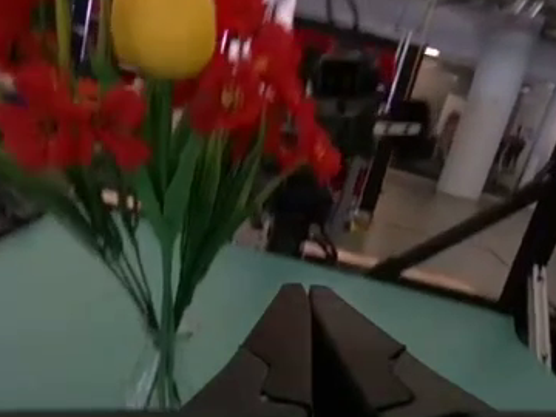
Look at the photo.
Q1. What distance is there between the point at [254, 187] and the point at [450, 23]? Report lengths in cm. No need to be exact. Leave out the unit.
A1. 509

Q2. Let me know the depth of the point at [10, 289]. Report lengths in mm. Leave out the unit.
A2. 522

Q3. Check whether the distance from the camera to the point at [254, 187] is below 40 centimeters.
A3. Yep

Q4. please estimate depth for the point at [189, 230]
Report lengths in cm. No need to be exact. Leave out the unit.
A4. 29

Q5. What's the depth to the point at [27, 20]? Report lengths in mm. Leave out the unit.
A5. 192

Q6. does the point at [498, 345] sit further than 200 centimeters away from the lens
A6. Nope

